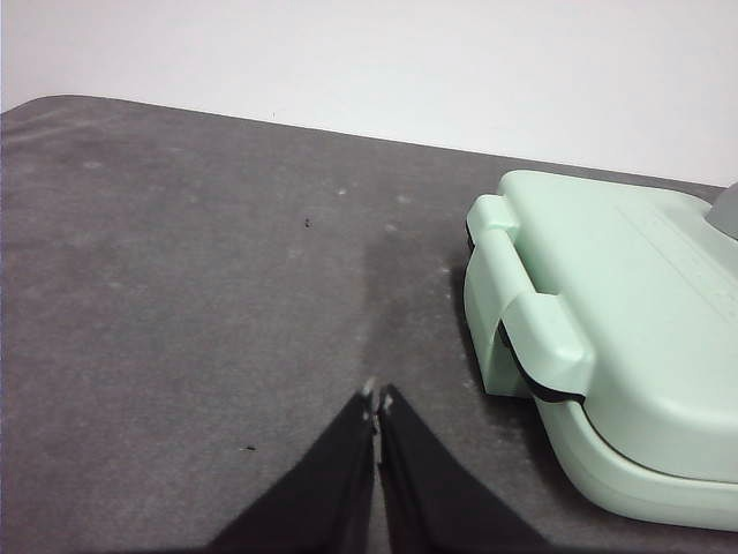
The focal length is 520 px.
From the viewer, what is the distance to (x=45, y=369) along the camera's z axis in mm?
277

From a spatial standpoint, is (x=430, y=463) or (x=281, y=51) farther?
(x=281, y=51)

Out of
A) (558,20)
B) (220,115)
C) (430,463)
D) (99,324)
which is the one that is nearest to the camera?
(430,463)

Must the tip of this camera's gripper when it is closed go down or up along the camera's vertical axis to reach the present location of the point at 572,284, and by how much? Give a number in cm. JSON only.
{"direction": "up", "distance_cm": 2.6}

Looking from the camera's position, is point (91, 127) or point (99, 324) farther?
point (91, 127)

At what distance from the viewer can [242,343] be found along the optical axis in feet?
1.044

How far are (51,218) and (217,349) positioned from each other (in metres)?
0.203

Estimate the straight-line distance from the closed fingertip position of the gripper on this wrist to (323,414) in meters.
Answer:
0.166

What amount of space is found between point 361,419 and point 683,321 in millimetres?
202

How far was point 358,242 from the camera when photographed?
0.448 m

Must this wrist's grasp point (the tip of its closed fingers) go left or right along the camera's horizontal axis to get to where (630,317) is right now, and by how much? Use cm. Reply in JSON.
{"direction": "right", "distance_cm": 11.4}

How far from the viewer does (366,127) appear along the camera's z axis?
705mm

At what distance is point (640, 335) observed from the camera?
0.751 feet

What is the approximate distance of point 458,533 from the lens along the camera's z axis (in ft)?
0.221

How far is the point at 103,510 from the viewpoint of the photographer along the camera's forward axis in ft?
0.716

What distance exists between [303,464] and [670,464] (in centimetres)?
17.8

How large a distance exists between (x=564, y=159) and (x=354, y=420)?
0.718 metres

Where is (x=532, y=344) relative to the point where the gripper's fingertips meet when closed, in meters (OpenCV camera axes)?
(0.070, 0.001, 0.117)

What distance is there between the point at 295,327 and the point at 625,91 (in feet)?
1.922

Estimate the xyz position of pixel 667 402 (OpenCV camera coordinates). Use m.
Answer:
(0.109, 0.047, 0.199)

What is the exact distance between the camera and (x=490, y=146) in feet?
2.378

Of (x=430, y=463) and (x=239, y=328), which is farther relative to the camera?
(x=239, y=328)

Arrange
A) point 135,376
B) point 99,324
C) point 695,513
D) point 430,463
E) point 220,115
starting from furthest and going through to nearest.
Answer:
1. point 220,115
2. point 99,324
3. point 135,376
4. point 695,513
5. point 430,463

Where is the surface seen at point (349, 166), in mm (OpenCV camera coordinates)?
(-32, -127, 601)

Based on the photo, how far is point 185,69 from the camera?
65.9 centimetres

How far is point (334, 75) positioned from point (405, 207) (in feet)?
0.810

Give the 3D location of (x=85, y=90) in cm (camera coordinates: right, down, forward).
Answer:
(-37.0, -23.7, 66.8)
